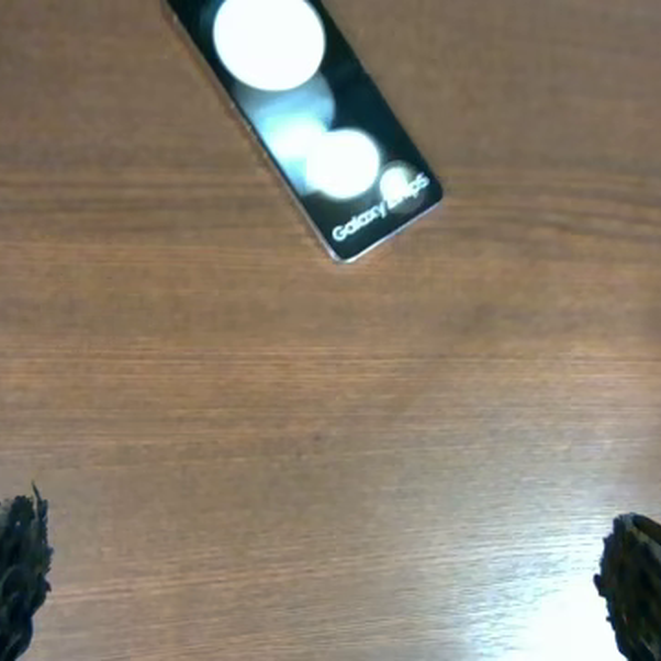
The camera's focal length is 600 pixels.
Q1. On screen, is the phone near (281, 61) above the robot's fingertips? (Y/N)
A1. Y.

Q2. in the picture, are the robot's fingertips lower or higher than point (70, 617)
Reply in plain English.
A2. The robot's fingertips are higher in the picture.

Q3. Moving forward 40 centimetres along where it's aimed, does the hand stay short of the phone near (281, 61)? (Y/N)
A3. N

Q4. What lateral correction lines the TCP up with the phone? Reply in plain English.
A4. Close to 2.8 centimetres to the left.

